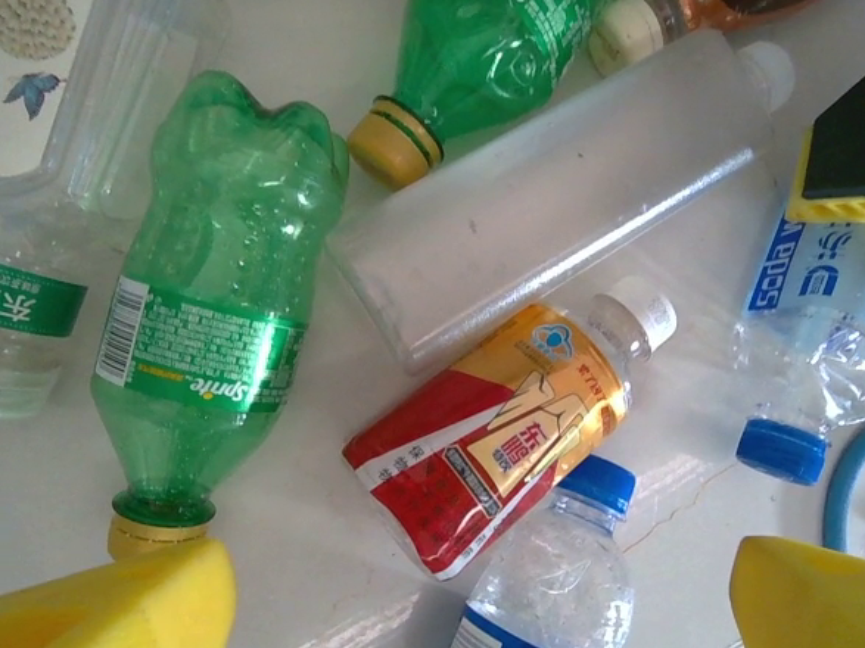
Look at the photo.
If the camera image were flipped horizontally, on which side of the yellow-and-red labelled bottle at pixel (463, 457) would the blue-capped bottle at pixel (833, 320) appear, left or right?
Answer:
left
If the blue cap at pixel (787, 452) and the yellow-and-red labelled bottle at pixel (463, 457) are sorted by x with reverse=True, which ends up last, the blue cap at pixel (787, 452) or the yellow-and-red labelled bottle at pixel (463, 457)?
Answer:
the yellow-and-red labelled bottle
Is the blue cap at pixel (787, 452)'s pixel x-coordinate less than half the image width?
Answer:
no
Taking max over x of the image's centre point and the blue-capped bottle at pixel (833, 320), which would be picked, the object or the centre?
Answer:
the object
